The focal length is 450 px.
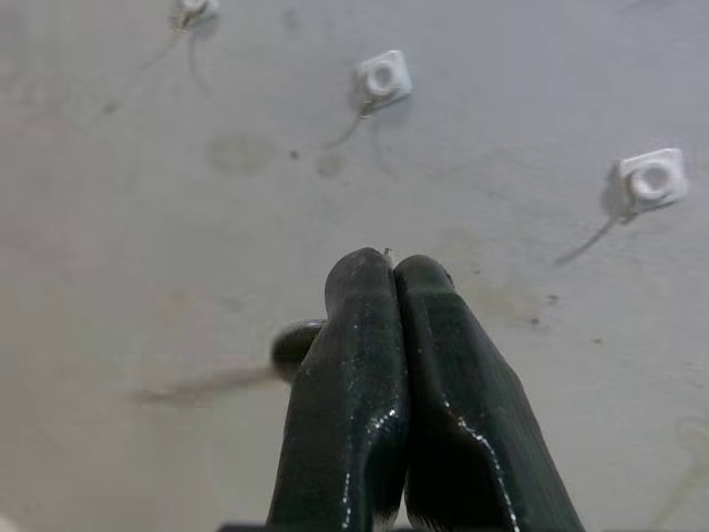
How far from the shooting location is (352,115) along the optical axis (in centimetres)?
43.8

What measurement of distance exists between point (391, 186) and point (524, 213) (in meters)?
0.127

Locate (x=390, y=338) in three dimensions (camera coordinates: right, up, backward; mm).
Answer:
(5, -12, -66)

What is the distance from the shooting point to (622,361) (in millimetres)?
406

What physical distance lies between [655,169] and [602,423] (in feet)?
0.775

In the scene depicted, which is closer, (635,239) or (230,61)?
(635,239)

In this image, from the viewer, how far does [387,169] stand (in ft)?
1.434

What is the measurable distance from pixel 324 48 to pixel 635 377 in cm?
42.5

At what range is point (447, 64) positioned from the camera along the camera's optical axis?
40.7 centimetres

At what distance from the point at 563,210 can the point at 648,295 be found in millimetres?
104

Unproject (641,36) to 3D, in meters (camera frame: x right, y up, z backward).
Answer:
(0.234, 0.183, -0.363)

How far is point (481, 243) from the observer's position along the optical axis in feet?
1.394

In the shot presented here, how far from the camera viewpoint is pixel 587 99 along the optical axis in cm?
38.1

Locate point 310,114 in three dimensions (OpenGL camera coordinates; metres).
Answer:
(-0.045, 0.146, -0.449)

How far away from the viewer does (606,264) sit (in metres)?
0.396

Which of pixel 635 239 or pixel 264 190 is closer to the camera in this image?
pixel 635 239

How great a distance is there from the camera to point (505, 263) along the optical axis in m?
0.422

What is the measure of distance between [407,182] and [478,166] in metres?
0.067

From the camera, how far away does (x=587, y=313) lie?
1.337 ft

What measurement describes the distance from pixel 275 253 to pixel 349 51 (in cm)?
21.7
